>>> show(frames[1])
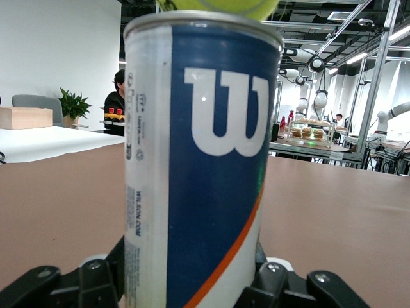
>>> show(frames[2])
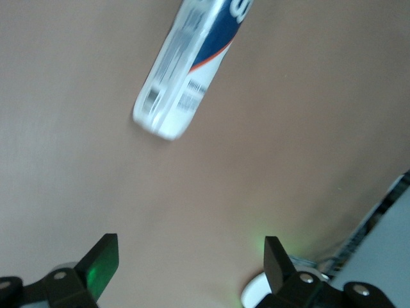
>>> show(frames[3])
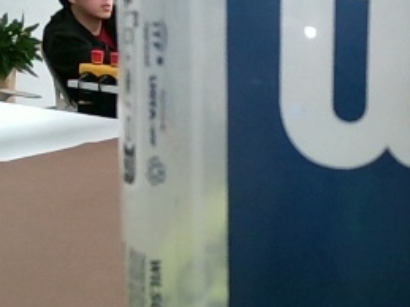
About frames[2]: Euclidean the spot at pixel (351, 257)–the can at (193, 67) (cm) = 66.8
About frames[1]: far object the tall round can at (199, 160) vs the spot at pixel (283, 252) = spot at pixel (283, 252)
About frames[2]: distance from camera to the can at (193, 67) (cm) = 28.4
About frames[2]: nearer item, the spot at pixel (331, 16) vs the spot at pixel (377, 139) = spot at pixel (331, 16)
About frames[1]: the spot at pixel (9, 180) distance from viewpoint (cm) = 48.9
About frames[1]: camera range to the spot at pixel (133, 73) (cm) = 8.4
